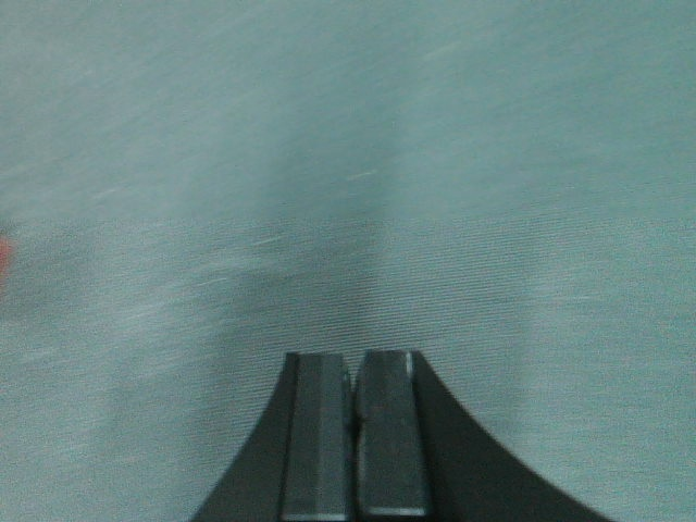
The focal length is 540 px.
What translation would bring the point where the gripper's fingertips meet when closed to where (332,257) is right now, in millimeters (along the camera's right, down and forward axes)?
(-7, -24, 123)

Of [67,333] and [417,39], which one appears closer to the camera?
[67,333]

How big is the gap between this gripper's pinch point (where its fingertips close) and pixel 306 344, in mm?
113

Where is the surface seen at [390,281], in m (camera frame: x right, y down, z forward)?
(0.019, 0.017, 0.240)

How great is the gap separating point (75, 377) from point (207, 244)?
0.077 m

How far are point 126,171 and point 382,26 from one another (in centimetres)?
14.8

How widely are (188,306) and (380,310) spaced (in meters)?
0.084

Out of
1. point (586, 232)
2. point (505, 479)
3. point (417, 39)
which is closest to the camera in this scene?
point (505, 479)

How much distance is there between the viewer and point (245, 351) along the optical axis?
0.230m

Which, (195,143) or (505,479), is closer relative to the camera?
(505,479)

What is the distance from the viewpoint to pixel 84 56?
0.900 ft

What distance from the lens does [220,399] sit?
22.4 cm

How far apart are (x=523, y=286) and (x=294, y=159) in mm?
121

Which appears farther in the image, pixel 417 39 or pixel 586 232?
pixel 417 39

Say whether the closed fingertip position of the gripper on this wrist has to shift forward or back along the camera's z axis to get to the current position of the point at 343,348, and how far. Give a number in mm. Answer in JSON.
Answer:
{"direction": "forward", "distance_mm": 110}

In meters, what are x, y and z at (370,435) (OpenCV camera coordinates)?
(0.004, 0.032, 0.089)

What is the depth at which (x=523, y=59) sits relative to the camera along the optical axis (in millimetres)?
275

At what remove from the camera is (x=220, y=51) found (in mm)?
277

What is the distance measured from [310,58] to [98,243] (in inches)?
5.38

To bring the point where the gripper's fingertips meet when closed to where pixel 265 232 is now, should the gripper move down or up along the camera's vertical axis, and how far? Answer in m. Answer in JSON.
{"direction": "up", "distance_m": 0.035}

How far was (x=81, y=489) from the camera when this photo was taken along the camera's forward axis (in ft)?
0.696

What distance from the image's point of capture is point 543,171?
257mm

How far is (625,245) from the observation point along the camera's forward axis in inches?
9.69

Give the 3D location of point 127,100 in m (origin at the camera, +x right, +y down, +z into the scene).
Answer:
(-0.109, -0.070, 0.267)

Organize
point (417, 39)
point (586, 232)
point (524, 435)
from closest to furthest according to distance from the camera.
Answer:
point (524, 435) < point (586, 232) < point (417, 39)

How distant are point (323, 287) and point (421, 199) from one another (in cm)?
6.2

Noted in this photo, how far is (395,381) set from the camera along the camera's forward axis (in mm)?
100
